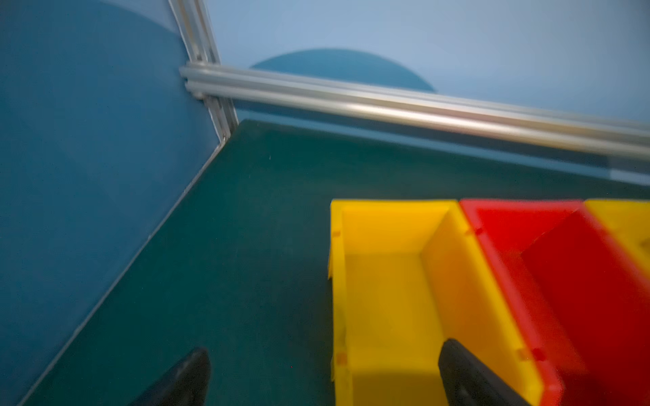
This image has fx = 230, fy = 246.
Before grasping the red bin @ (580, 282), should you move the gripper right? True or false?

True.

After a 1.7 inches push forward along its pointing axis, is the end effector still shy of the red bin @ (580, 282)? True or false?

True.

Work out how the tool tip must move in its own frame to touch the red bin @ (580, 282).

9.2 inches to the right, then 2.0 inches down, then 3.6 inches forward.

